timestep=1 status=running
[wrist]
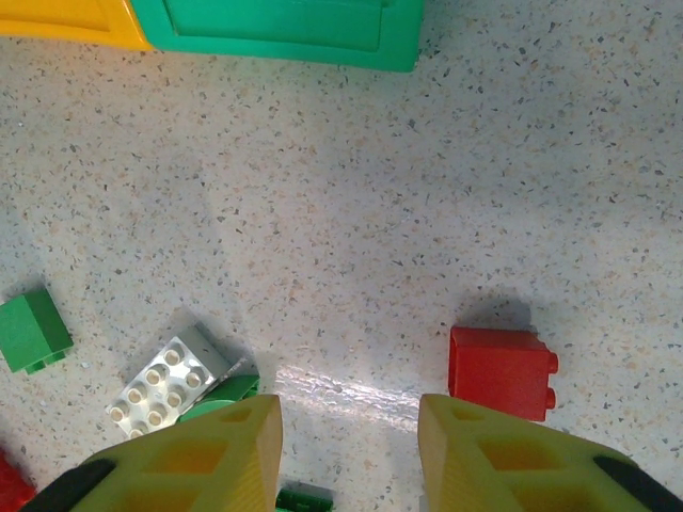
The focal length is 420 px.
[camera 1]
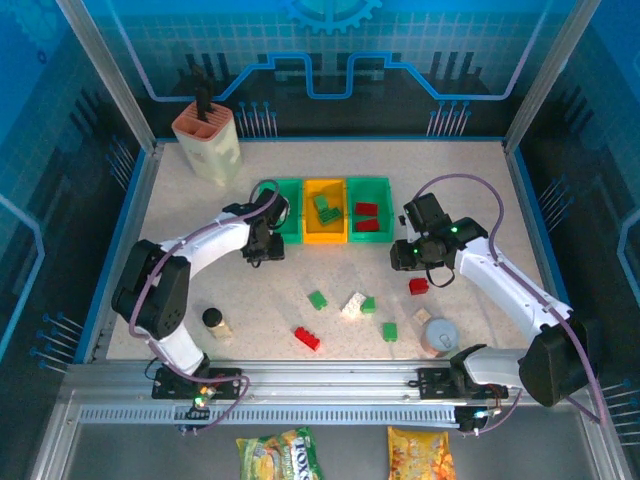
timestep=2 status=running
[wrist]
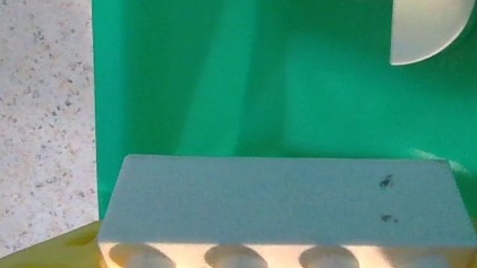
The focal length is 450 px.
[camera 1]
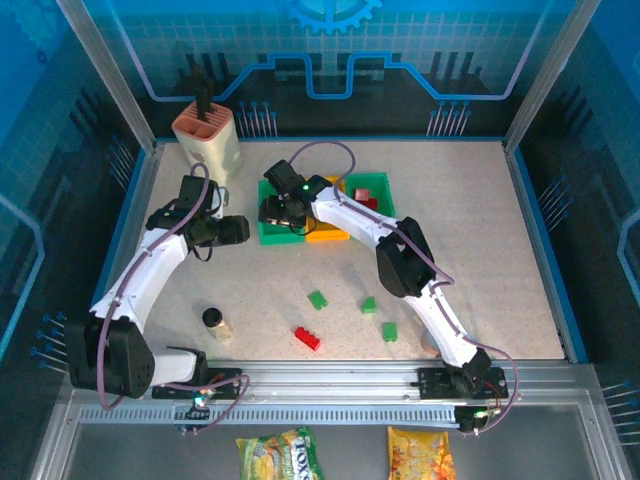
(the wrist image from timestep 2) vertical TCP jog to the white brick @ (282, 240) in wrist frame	Up: 1.5 cm
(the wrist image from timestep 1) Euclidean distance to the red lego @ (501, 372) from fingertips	10.8 cm
